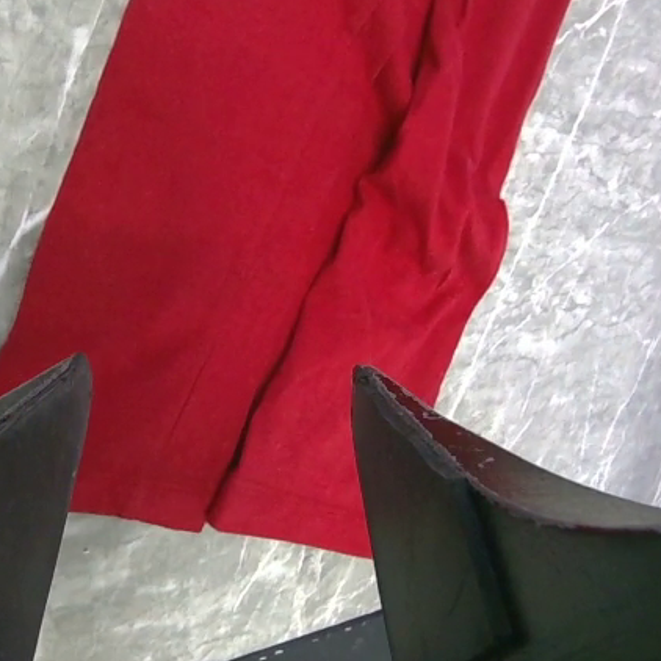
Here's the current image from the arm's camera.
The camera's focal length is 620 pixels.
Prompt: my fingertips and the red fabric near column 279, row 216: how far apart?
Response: 5.8 inches

